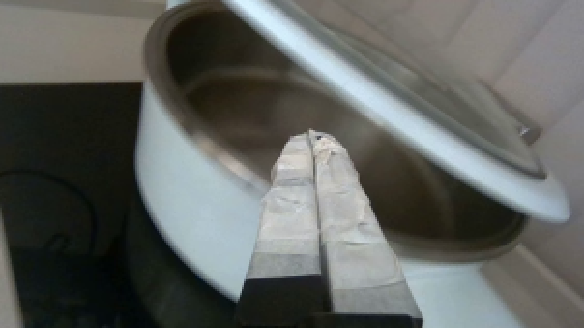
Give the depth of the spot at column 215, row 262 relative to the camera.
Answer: 218 mm
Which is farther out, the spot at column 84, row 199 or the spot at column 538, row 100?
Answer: The spot at column 538, row 100
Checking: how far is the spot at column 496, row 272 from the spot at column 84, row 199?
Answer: 427 mm
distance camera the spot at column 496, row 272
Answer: 393 mm
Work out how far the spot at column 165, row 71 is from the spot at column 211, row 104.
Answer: 154 mm
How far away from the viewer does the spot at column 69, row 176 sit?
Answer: 255 mm
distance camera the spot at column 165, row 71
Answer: 204 mm
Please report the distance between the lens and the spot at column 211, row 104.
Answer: 358 mm
